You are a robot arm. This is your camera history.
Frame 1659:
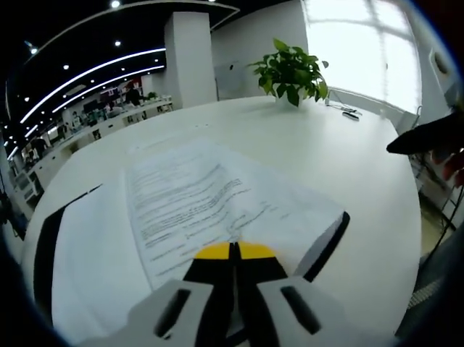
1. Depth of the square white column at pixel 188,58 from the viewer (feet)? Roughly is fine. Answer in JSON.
{"value_ft": 7}
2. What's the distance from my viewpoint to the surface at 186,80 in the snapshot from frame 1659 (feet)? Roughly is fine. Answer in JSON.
{"value_ft": 7}
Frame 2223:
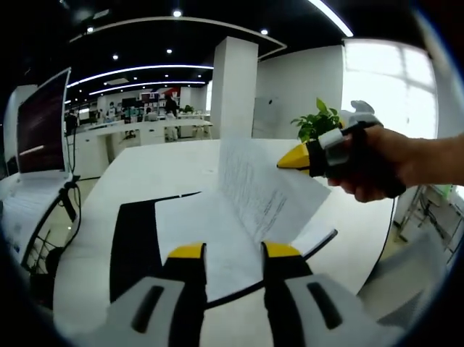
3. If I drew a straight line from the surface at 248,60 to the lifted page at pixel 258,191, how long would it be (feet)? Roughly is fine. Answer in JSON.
{"value_ft": 11}
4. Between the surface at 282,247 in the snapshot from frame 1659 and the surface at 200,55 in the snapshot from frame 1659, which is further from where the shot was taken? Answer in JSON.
{"value": "surface at 200,55 in the snapshot from frame 1659"}
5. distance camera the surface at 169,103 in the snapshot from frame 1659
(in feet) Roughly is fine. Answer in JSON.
{"value_ft": 7}
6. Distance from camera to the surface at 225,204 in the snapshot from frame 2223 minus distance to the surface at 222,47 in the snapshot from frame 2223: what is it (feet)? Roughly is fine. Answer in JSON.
{"value_ft": -6}
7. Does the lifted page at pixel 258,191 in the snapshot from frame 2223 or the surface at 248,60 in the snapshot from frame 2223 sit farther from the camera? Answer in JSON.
{"value": "surface at 248,60 in the snapshot from frame 2223"}
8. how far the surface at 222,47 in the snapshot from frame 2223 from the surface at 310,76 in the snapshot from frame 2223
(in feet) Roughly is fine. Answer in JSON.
{"value_ft": 6}
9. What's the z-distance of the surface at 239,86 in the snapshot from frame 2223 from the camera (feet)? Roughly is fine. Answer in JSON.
{"value_ft": 9}
